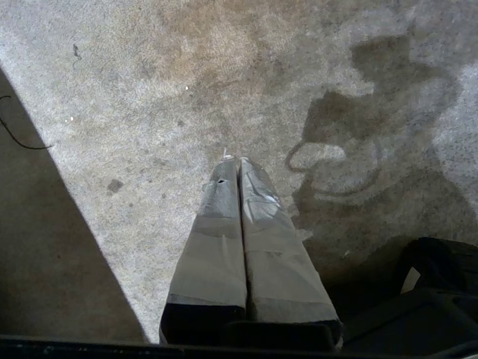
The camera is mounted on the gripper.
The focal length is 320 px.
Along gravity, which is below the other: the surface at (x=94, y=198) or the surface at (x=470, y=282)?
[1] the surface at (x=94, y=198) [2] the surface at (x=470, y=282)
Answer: 1
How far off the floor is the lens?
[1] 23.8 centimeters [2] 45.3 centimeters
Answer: 2
